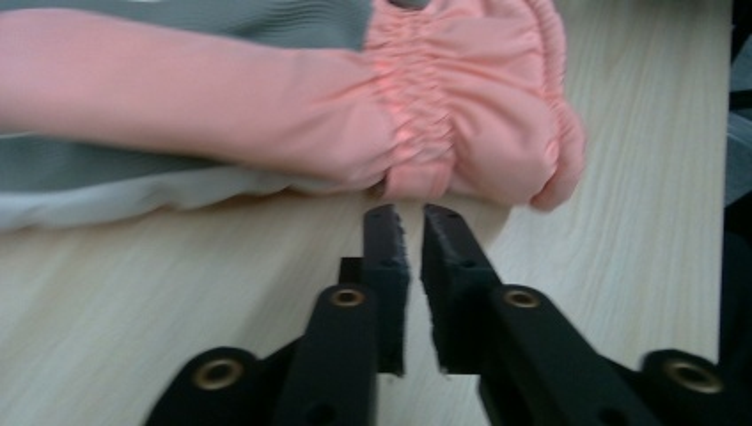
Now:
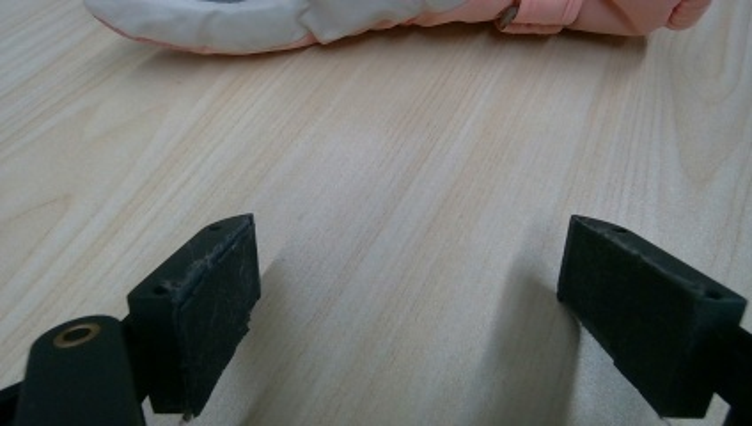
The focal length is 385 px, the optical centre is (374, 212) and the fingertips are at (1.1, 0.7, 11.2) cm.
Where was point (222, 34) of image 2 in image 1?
[51, 218]
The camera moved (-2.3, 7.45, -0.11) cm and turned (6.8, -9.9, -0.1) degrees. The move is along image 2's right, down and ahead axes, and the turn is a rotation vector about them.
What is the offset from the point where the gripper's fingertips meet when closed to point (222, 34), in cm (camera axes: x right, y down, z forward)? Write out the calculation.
Match in image 1: (51, 218)
Lens distortion: small
With the camera's turn undone = (51, 218) rotated by (-6.8, 9.9, 0.1) degrees = (149, 260)
Parallax in y = 260 − 34 = 226 px
Pixels from centre = 260 − 212 = 48 px
Depth = (focal length × move down − pixels from centre × move ahead) / parallax = (385 × 7.45 − 48 × (-0.11)) / 226 = (2868.25 − (-5.28)) / 226 = 2873.53 / 226 = 12.7 cm
Right of the camera = (x − centre x) × depth / focal length = (222 − 374) × 12.7 / 385 = -5.0 cm
Down from the camera = (y − centre y) × depth / focal length = (34 − 212) × 12.7 / 385 = -5.9 cm
Offset = (right, down, depth) − fingertips = (-5.0, -5.9, 12.7) − (1.1, 0.7, 11.2) = (-6.1, -6.6, 1.5) cm
If I closed now, would that point be between the fingertips? no
